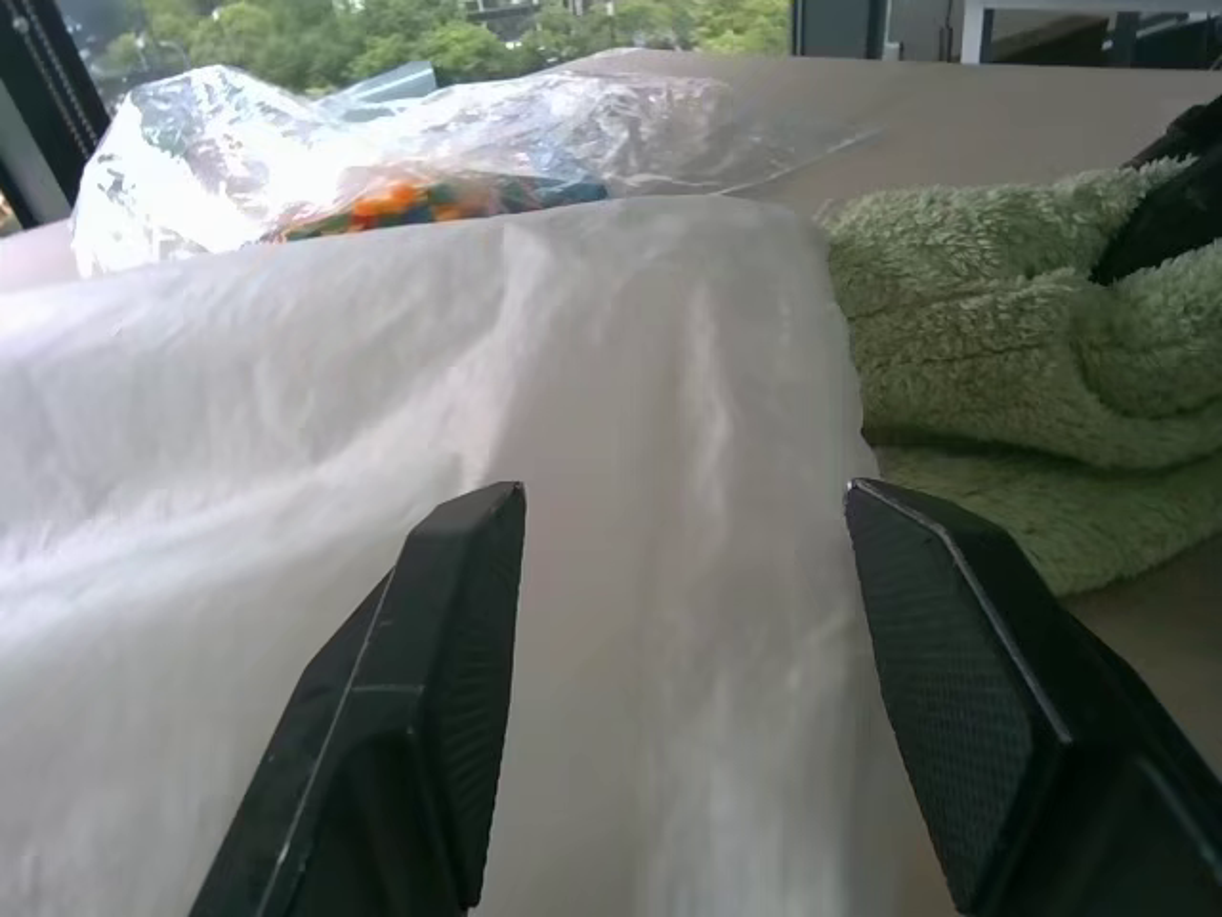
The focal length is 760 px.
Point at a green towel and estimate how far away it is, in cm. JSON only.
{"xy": [1045, 400], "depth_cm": 15.5}
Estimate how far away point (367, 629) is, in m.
0.07
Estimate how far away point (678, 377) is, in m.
0.14
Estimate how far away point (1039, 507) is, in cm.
16.9
